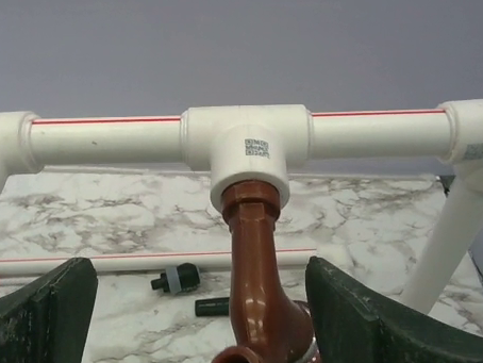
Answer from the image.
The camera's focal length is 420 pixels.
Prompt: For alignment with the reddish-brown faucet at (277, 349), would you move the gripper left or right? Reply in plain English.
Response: The reddish-brown faucet? right.

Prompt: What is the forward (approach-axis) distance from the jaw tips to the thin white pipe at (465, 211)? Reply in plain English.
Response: 7.7 centimeters.

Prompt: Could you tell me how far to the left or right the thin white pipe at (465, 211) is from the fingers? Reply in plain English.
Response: Maybe 15.4 centimeters to the right.

